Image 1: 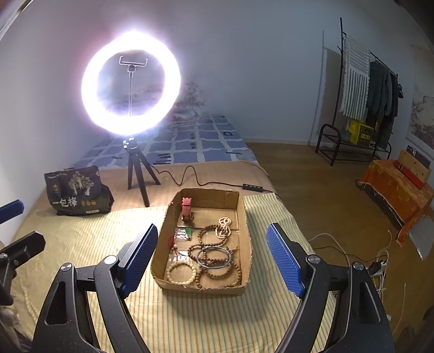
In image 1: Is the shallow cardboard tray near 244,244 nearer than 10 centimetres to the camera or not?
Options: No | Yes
No
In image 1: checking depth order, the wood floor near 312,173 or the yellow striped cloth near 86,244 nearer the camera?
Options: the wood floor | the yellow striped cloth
the yellow striped cloth
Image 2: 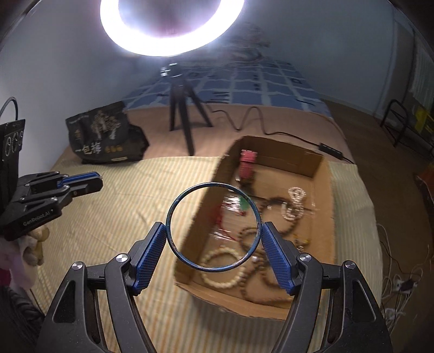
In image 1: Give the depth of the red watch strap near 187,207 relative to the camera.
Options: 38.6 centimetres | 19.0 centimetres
38.6 centimetres
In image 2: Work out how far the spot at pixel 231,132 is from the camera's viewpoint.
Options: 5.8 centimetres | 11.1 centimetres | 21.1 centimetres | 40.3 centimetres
40.3 centimetres
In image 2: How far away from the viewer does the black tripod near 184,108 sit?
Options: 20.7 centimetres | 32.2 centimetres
32.2 centimetres
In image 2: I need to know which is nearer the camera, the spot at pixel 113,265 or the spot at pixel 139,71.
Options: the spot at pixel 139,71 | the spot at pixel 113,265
the spot at pixel 113,265
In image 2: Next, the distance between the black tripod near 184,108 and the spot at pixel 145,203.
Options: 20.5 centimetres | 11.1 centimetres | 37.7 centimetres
20.5 centimetres
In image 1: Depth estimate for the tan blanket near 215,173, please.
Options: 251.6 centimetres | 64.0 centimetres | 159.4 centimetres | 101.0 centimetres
64.0 centimetres
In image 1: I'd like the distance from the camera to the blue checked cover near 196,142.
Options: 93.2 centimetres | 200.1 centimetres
93.2 centimetres
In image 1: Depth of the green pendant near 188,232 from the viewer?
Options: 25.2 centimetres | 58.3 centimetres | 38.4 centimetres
38.4 centimetres
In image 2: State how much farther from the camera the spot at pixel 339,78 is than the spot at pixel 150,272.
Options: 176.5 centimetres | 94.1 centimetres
94.1 centimetres
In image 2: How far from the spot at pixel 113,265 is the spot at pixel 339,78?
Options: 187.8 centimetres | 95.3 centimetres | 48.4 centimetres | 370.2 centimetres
187.8 centimetres
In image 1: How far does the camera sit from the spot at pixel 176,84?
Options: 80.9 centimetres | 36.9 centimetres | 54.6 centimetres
36.9 centimetres
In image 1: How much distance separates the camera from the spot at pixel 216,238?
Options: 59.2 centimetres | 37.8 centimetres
37.8 centimetres
